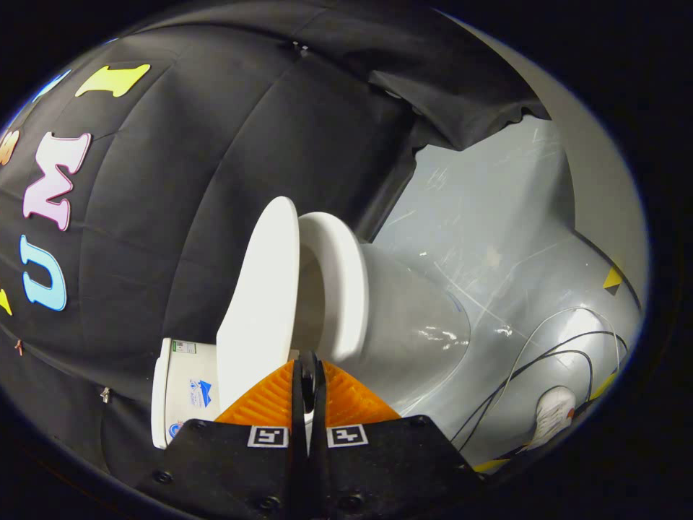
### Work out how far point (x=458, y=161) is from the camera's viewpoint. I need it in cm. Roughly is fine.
About 82 cm.

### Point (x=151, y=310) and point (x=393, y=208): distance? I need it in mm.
The distance is about 1177 mm.

